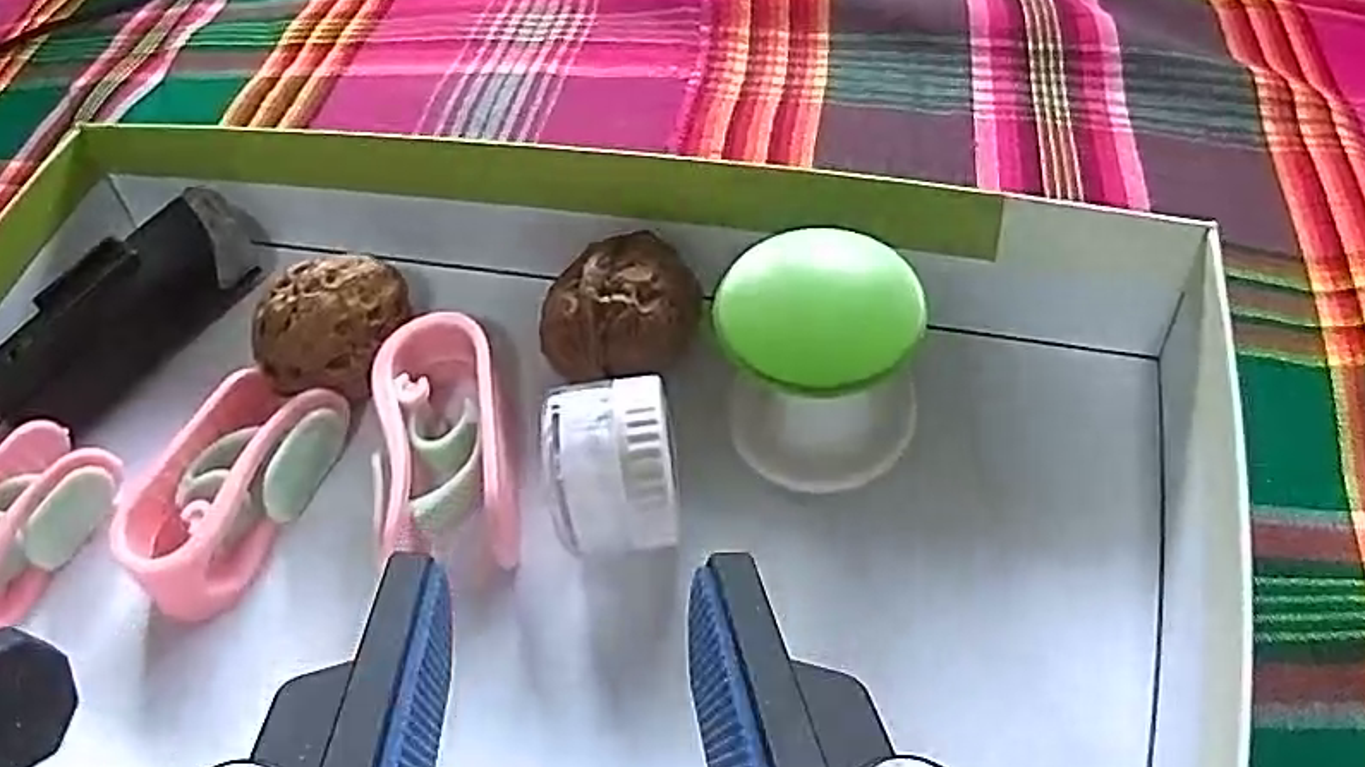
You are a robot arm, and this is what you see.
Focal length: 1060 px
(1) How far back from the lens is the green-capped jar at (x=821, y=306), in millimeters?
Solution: 160mm
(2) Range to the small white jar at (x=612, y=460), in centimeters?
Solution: 15.7cm
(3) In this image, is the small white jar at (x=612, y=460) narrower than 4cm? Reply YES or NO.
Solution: YES
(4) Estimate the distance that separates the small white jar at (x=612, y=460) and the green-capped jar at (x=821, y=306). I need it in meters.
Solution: 0.040m
